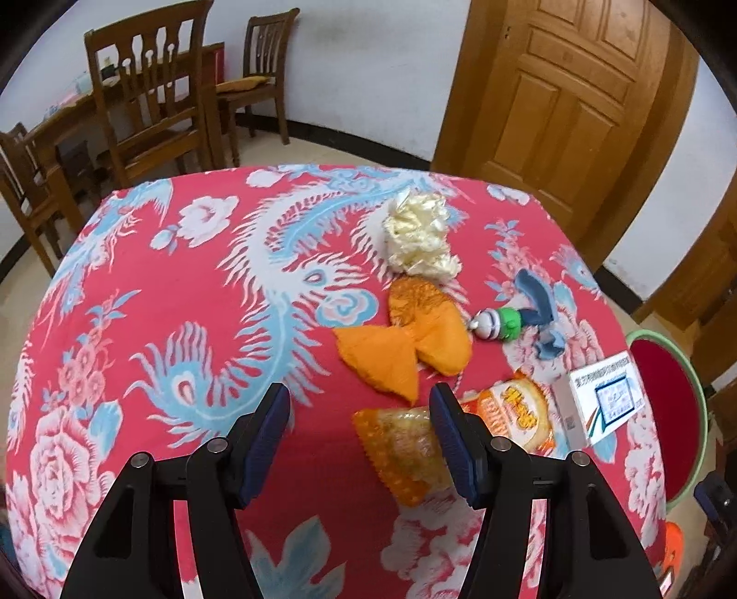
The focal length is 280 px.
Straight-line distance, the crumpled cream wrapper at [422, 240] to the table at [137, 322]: 19.2 cm.
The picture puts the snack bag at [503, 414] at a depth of 11.9 cm.
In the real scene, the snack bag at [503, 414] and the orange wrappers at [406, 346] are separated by 6.1 cm, point to point.
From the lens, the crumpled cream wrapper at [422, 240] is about 15.7 cm away.
